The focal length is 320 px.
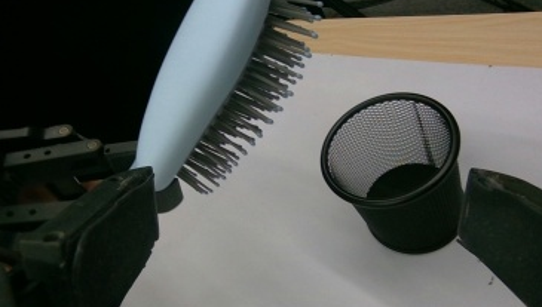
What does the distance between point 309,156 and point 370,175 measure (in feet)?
0.31

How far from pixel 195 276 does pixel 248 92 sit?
0.29 metres

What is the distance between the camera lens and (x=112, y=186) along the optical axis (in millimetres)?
76

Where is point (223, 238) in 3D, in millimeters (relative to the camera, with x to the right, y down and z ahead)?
(-54, 97, 371)

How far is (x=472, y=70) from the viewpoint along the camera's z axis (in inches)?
12.56

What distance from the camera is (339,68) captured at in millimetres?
428

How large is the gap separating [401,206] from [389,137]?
9.0cm

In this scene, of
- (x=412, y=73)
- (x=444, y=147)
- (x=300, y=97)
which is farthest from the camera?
(x=300, y=97)

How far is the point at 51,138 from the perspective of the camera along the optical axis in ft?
0.62

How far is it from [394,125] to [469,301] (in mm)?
136

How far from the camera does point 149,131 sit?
13.2 centimetres

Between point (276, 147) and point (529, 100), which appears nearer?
point (529, 100)

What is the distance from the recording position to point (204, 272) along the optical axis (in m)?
0.36

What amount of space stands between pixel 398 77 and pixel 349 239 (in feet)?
0.64

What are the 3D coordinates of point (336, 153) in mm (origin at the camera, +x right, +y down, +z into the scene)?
(49, 0, 242)

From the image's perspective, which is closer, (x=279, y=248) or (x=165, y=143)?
(x=165, y=143)

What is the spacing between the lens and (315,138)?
382mm

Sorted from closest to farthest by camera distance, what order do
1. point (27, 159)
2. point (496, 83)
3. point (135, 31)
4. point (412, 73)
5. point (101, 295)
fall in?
point (101, 295) → point (27, 159) → point (496, 83) → point (412, 73) → point (135, 31)

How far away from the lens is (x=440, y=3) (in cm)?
133.1

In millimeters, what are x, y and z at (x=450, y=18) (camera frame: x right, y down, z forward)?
(227, -170, 401)

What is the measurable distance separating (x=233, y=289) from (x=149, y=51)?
0.95m

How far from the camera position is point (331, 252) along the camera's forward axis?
29.2 cm

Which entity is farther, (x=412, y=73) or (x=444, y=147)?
(x=412, y=73)
